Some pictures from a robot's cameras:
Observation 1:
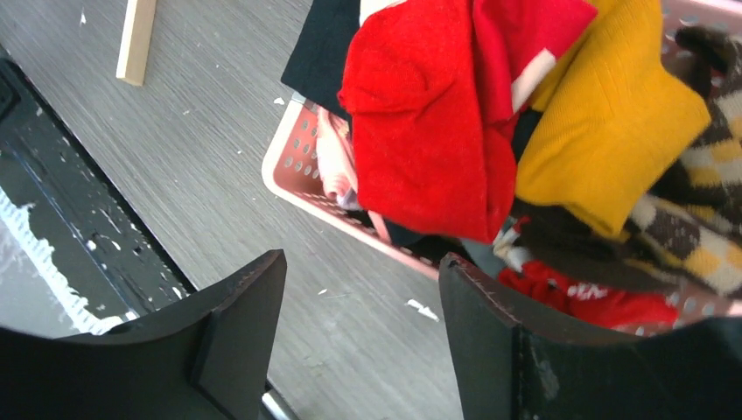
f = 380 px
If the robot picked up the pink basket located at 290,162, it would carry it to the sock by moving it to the right in the frame.
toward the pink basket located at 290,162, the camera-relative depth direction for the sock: farther
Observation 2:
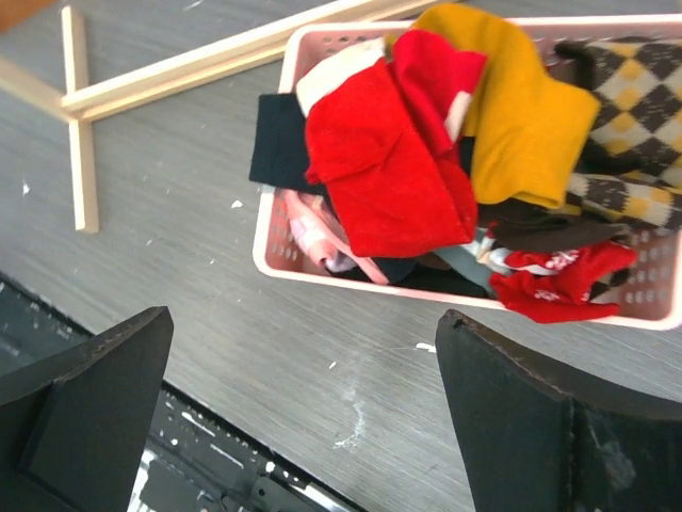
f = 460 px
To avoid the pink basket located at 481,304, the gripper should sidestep left.
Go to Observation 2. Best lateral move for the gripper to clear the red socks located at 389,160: left.
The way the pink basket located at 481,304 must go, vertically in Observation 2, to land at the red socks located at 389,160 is up.
